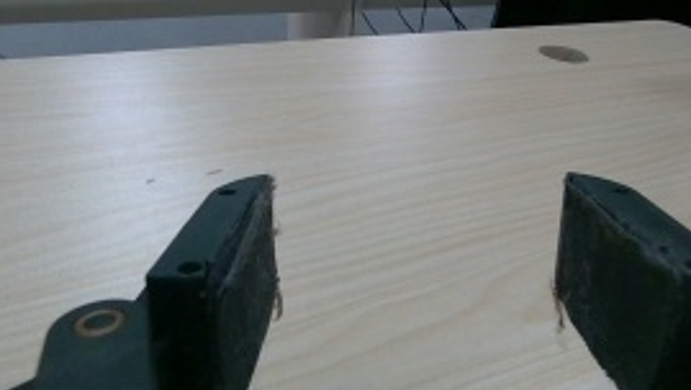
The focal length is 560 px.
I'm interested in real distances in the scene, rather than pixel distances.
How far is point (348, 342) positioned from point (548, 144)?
0.218 metres

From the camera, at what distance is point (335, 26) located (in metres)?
1.725

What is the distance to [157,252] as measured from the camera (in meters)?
0.247

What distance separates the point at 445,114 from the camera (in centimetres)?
38.7

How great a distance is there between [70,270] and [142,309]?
185 millimetres

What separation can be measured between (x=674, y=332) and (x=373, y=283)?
17.4 cm

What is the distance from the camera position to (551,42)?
0.552 m

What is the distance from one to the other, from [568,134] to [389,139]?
0.422 feet

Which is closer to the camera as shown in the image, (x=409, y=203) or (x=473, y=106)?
(x=409, y=203)

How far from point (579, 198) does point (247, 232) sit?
2.20 inches

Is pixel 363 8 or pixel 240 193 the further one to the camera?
pixel 363 8

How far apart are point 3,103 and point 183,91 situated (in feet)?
0.354

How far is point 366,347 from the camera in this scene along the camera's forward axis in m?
0.210

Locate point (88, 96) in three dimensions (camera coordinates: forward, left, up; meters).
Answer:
(0.374, 0.169, 0.066)

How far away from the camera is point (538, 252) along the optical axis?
0.867 ft

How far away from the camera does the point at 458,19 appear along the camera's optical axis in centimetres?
177.7

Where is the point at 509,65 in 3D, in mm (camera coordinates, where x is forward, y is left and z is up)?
(487, -147, 116)

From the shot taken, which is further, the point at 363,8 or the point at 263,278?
the point at 363,8

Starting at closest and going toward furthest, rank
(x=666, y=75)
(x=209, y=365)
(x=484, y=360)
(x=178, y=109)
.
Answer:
(x=209, y=365), (x=484, y=360), (x=178, y=109), (x=666, y=75)

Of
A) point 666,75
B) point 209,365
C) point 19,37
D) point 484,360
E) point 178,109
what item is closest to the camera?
point 209,365

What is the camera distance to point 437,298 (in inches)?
9.20

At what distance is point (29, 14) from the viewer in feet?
4.526

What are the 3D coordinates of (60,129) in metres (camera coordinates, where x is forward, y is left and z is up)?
(0.334, 0.167, 0.039)
